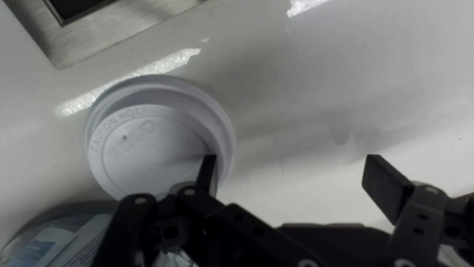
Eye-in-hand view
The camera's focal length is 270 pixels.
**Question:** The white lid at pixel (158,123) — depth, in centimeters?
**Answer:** approximately 14.7 cm

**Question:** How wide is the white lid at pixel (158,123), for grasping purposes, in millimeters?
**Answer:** approximately 83 mm

